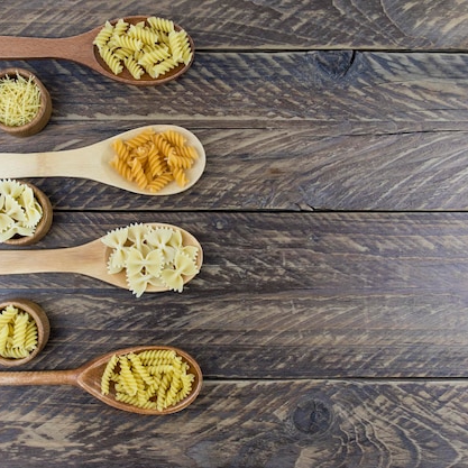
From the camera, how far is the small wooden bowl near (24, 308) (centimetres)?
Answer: 71.7 cm
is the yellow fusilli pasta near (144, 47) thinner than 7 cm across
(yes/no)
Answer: yes
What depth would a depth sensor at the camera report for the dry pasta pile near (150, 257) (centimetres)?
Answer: 71.3 cm
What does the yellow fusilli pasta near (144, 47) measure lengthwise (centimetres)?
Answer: 8.3 cm
